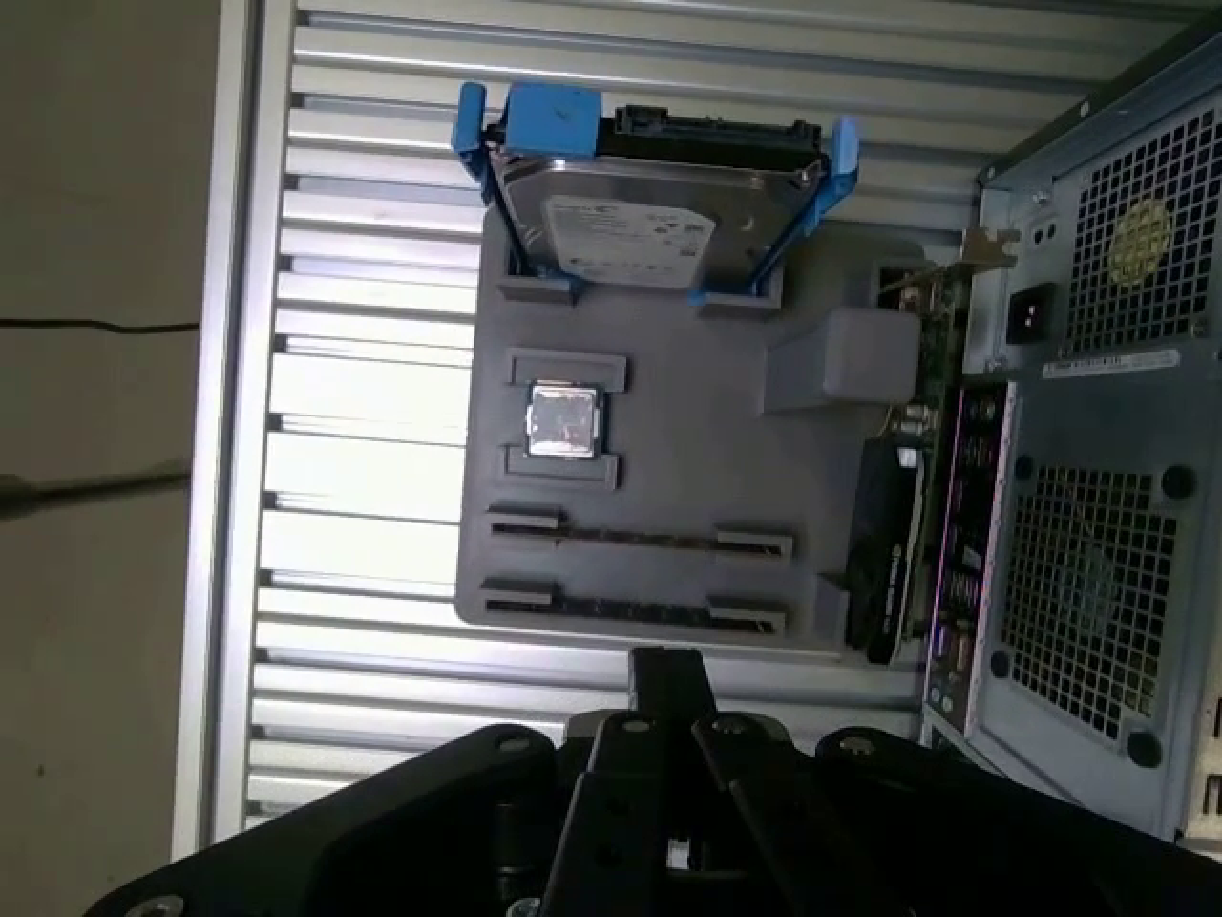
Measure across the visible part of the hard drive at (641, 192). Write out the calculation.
Real size: about 11.2 cm
Edges: (472, 172), (822, 215)
Size in the image = sqrt((822 - 472)^2 + (215 - 172)^2) = 353 px
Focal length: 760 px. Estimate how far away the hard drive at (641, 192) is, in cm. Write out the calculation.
Depth = focal length * real size / size in the image = 760 * 11.2 / 353 = 24.1 cm
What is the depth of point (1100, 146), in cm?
29.3
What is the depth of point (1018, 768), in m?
0.29
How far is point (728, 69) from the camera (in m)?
0.37
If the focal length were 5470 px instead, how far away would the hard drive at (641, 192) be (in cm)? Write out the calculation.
Depth = focal length * real size / size in the image = 5470 * 11.2 / 353 = 173.6 cm
